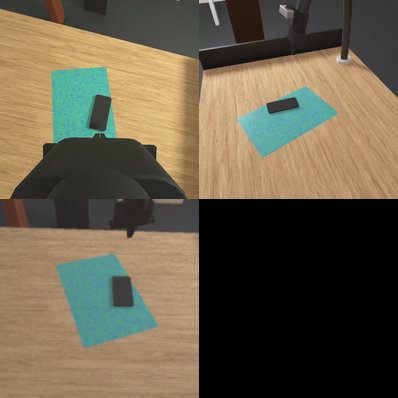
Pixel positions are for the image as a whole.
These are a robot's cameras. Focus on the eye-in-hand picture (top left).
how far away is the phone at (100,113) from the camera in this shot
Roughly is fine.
0.42 meters.

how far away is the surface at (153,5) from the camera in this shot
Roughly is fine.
1.51 meters.

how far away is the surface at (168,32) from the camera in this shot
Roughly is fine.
1.42 meters.

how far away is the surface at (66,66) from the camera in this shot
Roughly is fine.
0.47 meters.

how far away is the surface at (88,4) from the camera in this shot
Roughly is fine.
1.31 meters.

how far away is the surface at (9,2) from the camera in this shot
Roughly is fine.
1.31 meters.

